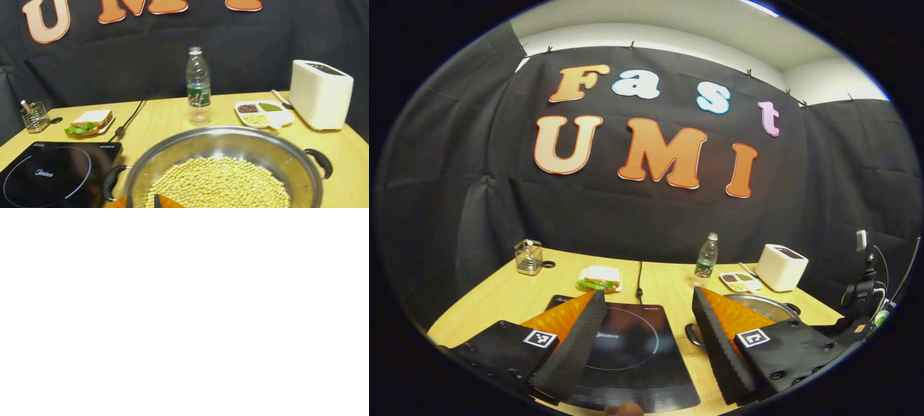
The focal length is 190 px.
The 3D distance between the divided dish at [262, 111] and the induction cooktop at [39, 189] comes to 22.2 in.
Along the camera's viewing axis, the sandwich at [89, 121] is 17.9 in out.
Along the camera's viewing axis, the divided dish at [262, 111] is 20.0 in out.
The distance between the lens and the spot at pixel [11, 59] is 25.4 in.
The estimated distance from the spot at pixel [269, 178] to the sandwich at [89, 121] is 17.8 in.
